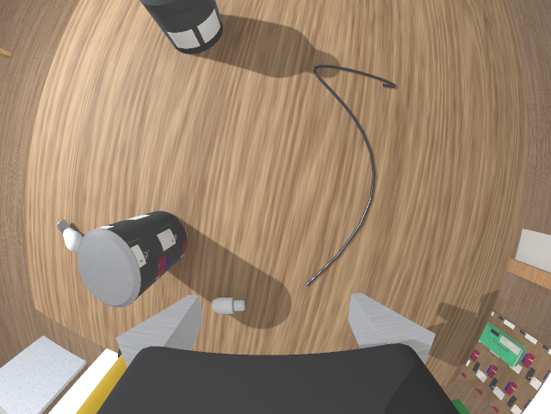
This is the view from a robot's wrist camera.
How far off is the can at <130, 256> from whoever took this picture in cm? Answer in JSON.
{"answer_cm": 15.4}
What depth would a depth sensor at the camera report for the plug at <227, 305> in cm? Answer in JSON.
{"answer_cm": 26.5}
How far is the point at <145, 147> from me, looking through this camera in cm? Answer in JSON.
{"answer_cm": 26.3}
What depth would a depth sensor at the camera report for the point at <380, 249> in cm? Answer in JSON.
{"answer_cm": 28.2}
